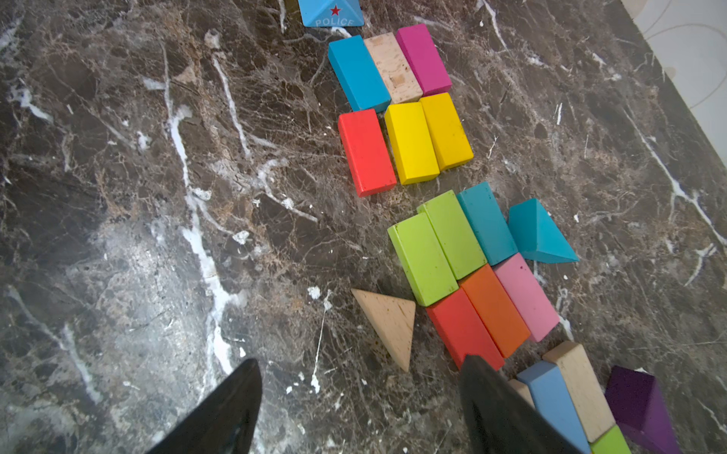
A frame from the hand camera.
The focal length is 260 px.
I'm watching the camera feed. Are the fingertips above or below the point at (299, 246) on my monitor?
below
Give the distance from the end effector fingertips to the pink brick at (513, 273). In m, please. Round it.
0.16 meters
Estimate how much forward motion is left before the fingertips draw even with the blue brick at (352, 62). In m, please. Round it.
0.18 meters
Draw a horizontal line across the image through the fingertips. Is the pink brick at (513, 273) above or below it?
above
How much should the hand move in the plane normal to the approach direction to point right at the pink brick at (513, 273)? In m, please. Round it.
0.12 meters right, 0.03 meters down
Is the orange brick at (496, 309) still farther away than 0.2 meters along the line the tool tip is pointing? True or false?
false
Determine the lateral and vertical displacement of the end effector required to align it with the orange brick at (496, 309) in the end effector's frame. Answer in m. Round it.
0.10 meters right, 0.05 meters down
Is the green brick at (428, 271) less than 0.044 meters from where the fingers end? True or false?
false
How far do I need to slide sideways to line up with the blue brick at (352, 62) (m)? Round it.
0.01 meters left
